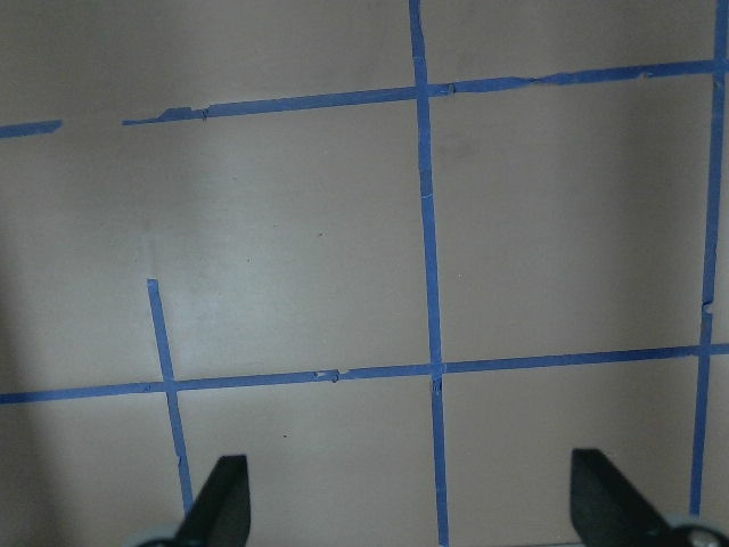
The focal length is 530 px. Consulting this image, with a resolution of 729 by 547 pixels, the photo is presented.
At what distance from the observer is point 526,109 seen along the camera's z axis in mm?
432

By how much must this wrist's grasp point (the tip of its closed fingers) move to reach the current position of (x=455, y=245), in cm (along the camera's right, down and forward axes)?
(6.4, -8.2, 29.8)

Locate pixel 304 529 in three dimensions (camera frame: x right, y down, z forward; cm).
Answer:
(-6.1, 25.3, 52.3)

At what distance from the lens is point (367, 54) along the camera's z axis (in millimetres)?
427

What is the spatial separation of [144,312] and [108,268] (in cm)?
5.0

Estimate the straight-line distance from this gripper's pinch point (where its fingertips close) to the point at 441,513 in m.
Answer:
0.40

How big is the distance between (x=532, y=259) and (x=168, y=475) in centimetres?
40.0

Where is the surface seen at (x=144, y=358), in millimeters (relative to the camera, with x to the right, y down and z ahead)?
(-205, 78, 488)

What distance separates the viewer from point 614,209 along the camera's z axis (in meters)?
0.45

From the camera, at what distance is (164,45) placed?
0.43m

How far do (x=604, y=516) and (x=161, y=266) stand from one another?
0.42 meters

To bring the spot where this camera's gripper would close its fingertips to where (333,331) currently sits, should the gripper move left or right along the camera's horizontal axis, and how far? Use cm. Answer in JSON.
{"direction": "left", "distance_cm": 4.2}

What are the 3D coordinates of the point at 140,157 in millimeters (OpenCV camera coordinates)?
(-192, -98, 449)

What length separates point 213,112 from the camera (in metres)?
0.44

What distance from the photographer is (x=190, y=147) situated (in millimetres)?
446

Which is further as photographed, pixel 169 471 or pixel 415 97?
pixel 169 471

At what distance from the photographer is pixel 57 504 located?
524mm

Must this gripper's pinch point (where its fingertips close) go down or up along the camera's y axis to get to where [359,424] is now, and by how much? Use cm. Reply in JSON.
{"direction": "down", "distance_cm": 8.4}

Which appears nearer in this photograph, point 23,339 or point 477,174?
point 477,174

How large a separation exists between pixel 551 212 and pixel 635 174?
0.07 metres

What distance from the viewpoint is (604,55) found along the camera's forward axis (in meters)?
0.42

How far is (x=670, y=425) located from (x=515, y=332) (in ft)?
0.57

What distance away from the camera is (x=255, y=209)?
1.495 feet

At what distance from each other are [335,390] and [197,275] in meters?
0.16

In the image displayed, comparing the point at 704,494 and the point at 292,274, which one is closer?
the point at 292,274
